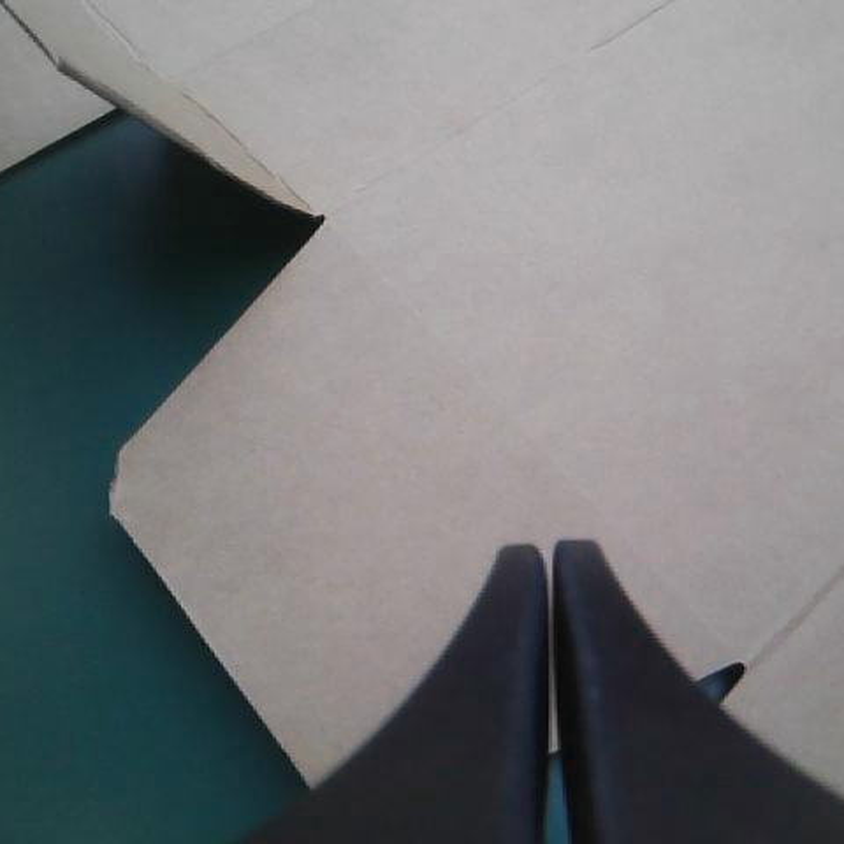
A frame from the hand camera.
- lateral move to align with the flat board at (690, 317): 48 mm right
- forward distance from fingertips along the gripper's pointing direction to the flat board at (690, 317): 170 mm
